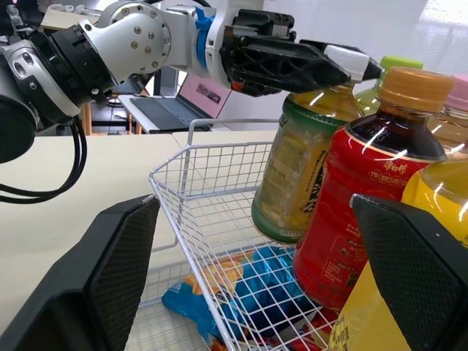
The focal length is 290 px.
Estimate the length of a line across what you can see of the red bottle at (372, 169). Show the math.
Real size ≈ 15.8 cm
Endpoints: (297, 279), (438, 74)
Apparent size = √((438 − 297)² + (279 − 74)²) = 249 px
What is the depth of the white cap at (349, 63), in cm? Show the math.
Real size ≈ 2.3 cm
Endpoints: (327, 56), (365, 69)
Apparent size = √((365 − 327)² + (69 − 56)²) = 40 px
Depth = focal length × real size / apparent size = 290 × 2.3 / 40 = 16.7 cm
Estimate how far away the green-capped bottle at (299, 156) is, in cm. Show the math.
Real size ≈ 15.8 cm
Endpoints: (262, 233), (352, 50)
Apparent size = √((352 − 262)² + (233 − 50)²) = 204 px
Depth = focal length × real size / apparent size = 290 × 15.8 / 204 = 22.5 cm
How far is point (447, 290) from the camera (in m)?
0.060
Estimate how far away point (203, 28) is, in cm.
22.6
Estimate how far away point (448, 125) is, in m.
0.158
